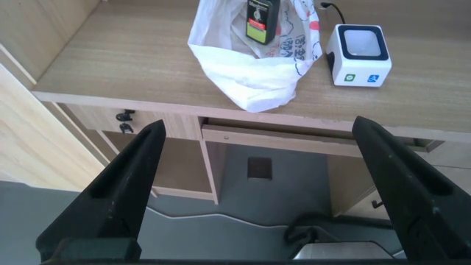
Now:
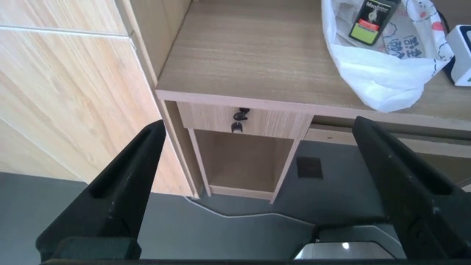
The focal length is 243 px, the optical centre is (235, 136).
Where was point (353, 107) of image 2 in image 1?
[224, 108]
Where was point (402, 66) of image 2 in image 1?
[260, 66]
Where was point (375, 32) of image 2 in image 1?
[264, 31]
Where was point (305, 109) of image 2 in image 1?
[179, 109]
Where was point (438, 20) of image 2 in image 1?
[316, 19]
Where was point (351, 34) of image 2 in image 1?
[247, 34]
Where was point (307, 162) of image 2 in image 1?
[256, 162]
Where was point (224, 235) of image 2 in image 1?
[166, 235]
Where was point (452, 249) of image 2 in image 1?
on the gripper
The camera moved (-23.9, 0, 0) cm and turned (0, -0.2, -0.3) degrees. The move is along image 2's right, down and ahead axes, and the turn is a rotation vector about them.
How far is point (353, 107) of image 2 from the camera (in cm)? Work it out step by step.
Same point in image 1: (224, 108)
Lens distortion: small
With the camera's turn undone = (224, 108) rotated by (0, 0.2, 0.3) degrees = (225, 108)
Parallax in x = 225 - 353 = -128 px
Pixels from centre = 225 - 235 = -10 px
Depth = (focal length * move right - pixels from centre * move ahead) / parallax = (243 * (-23.9) - (-10) * 0) / (-128) = (-5807.7 - 0) / (-128) = -5807.7 / (-128) = 45.4 cm
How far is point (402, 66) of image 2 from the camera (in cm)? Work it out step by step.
Same point in image 1: (260, 66)
Lens distortion: small
With the camera's turn undone = (260, 66) rotated by (0, 0.2, 0.3) degrees = (261, 66)
Parallax in x = 261 - 402 = -141 px
Pixels from centre = 261 - 235 = 26 px
Depth = (focal length * move right - pixels from centre * move ahead) / parallax = (243 * (-23.9) - 26 * 0) / (-141) = (-5807.7 - 0) / (-141) = -5807.7 / (-141) = 41.2 cm
